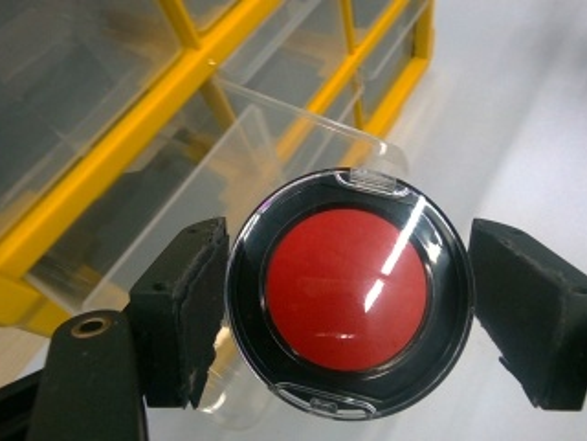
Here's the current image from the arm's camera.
Question: Camera distance of the round red disc (inches)? No need to be exact. Just the number.
Answer: 3

Question: Does the round red disc surpass 0.7 inches in width?
Answer: yes

